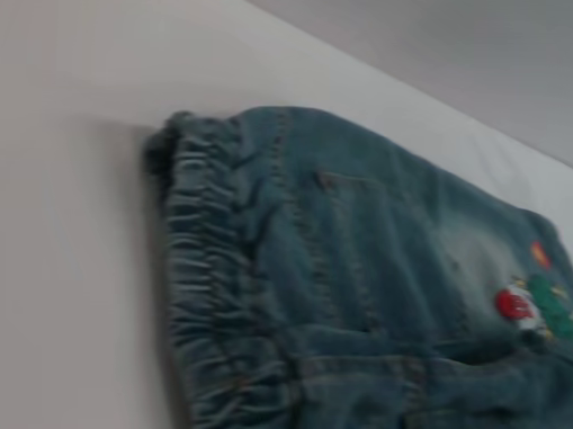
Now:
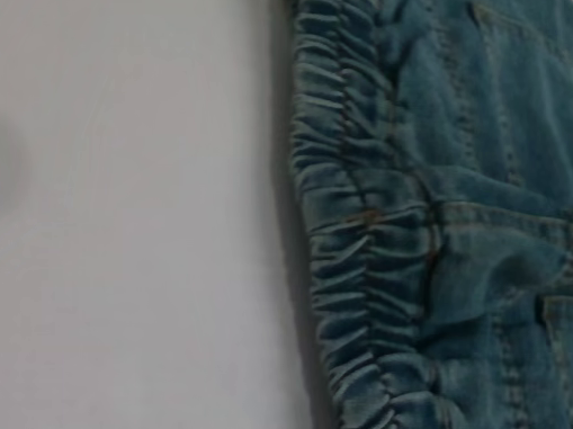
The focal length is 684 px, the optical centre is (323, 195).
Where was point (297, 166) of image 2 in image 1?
[175, 344]
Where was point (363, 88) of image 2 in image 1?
[226, 269]
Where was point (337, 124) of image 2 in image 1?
[207, 303]
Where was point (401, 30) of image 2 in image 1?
[256, 212]
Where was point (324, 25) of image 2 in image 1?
[189, 222]
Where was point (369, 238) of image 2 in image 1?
[240, 398]
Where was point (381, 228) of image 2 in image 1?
[248, 388]
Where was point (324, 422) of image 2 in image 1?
out of view
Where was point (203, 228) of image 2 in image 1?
[96, 415]
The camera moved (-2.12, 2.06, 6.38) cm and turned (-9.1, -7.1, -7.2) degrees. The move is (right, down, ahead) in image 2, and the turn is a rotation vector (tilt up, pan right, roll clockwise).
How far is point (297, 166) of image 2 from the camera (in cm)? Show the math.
Same point in image 1: (175, 344)
Lens distortion: small
With the camera's turn undone = (175, 344) rotated by (9.1, 7.1, 7.2) degrees = (254, 218)
Shift in y = 218 - 166 = 52 px
Pixels from centre = 218 - 195 = 23 px
Depth = (focal length * move down - pixels from centre * move ahead) / shift = (684 * 2.06 - 23 * 6.38) / 52 = (1409.04 - 146.74) / 52 = 1262.3 / 52 = 24.3 cm
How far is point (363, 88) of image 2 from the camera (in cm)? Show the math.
Same point in image 1: (226, 269)
Lens distortion: small
With the camera's turn undone = (226, 269) rotated by (9.1, 7.1, 7.2) degrees = (310, 153)
Shift in y = 153 - 88 = 65 px
Pixels from centre = 153 - 195 = -42 px
Depth = (focal length * move down - pixels from centre * move ahead) / shift = (684 * 2.06 - (-42) * 6.38) / 65 = (1409.04 - (-267.96)) / 65 = 1677 / 65 = 25.8 cm
